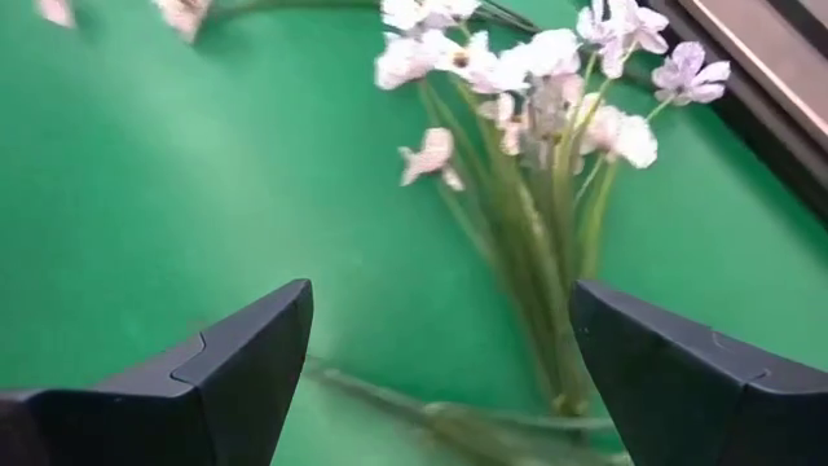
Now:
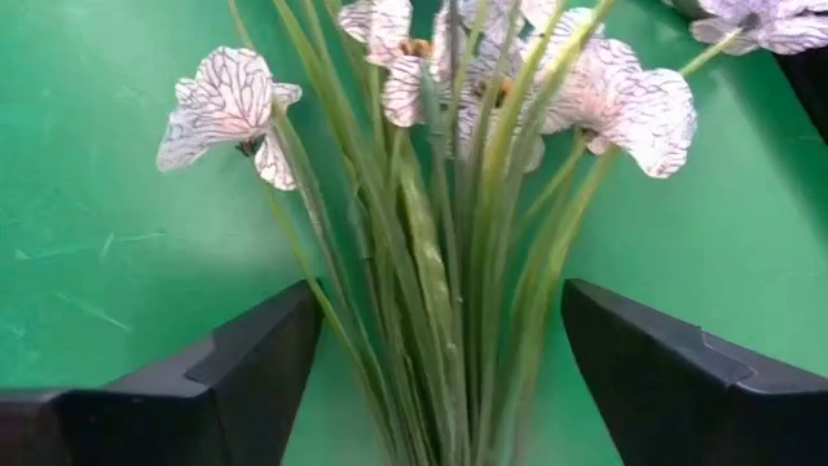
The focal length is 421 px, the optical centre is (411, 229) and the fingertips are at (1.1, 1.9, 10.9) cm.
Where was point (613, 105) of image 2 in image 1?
[613, 136]
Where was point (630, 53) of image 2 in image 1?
[619, 111]
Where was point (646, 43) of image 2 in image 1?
[630, 104]
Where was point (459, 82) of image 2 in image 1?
[537, 133]
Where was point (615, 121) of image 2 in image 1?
[615, 143]
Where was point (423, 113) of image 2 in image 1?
[523, 147]
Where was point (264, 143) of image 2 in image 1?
[447, 168]
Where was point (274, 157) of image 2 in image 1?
[453, 174]
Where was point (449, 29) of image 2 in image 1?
[530, 109]
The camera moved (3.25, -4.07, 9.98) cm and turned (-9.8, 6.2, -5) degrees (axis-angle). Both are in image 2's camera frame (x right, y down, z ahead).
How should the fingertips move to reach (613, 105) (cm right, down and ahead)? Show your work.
Match in image 1: (613, 136)
Lens distortion: small
Without the rotation = (613, 136) rotated by (9.8, -6.2, 5) degrees = (578, 80)
Parallax in x = 578 − 613 = -35 px
Pixels from centre = 578 − 411 = 167 px
Depth = (focal length × move right − pixels from centre × move ahead) ÷ parallax = (421 × 3.25 − 167 × 9.98) ÷ (-35) = (1368.25 − 1666.66) ÷ (-35) = -298.41 ÷ (-35) = 8.5 cm
Right of the camera = (x − centre x) × depth ÷ focal length = (613 − 411) × 8.5 ÷ 421 = 4.1 cm
Down from the camera = (y − centre y) × depth ÷ focal length = (105 − 229) × 8.5 ÷ 421 = -2.5 cm
From the fingertips = (right, down, depth) − fingertips = (4.1, -2.5, 8.5) − (1.1, 1.9, 10.9) = (3.0, -4.4, -2.4) cm
Is that point where the fingertips would close? no
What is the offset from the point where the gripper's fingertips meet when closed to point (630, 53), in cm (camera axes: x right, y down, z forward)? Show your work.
Match in image 1: (619, 111)
Lens distortion: small
Without the rotation = (619, 111) rotated by (9.8, -6.2, 5) degrees = (588, 54)
Parallax in x = 588 − 630 = -42 px
Pixels from centre = 588 − 411 = 177 px
Depth = (focal length × move right − pixels from centre × move ahead) ÷ parallax = (421 × 3.25 − 177 × 9.98) ÷ (-42) = (1368.25 − 1766.46) ÷ (-42) = -398.21 ÷ (-42) = 9.5 cm
Right of the camera = (x − centre x) × depth ÷ focal length = (630 − 411) × 9.5 ÷ 421 = 4.9 cm
Down from the camera = (y − centre y) × depth ÷ focal length = (53 − 229) × 9.5 ÷ 421 = -4.0 cm
From the fingertips = (right, down, depth) − fingertips = (4.9, -4.0, 9.5) − (1.1, 1.9, 10.9) = (3.8, -5.9, -1.4) cm
Is that point where the fingertips would close? no
